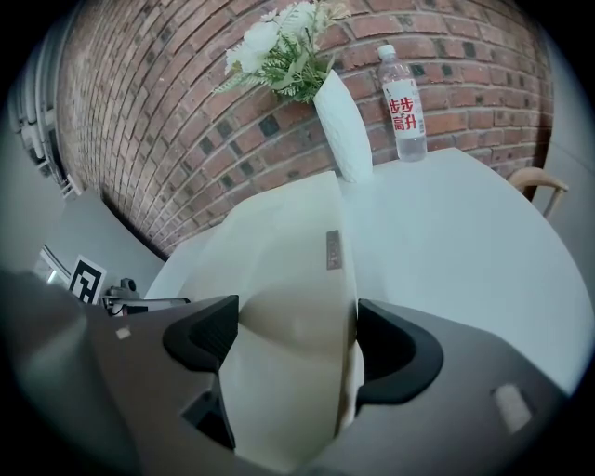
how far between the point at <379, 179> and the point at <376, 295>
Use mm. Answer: 216
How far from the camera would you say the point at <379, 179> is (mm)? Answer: 243
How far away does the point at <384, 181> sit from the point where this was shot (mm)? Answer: 235
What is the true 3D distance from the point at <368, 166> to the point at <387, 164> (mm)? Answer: 70
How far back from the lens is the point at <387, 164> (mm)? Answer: 262
